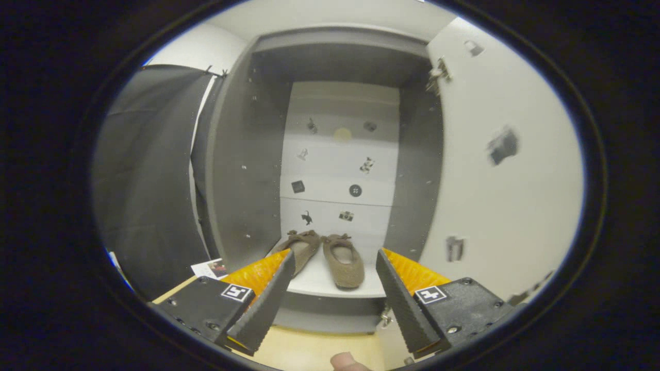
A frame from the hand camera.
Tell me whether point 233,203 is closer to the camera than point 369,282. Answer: yes
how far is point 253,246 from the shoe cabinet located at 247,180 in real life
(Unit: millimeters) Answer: 175
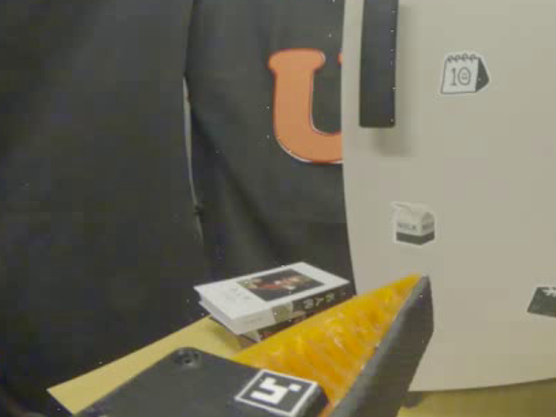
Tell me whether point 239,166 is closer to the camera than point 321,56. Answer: no
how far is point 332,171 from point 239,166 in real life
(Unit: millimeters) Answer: 239
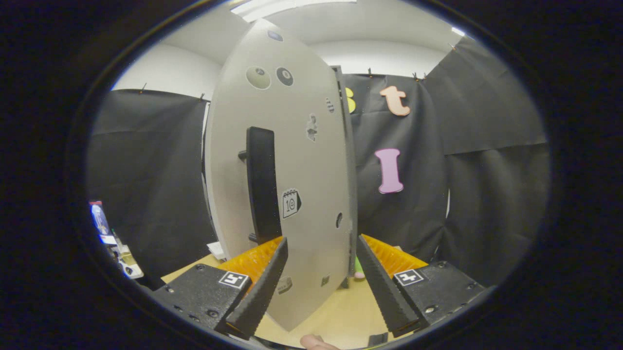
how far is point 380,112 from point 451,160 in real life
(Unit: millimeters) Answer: 604
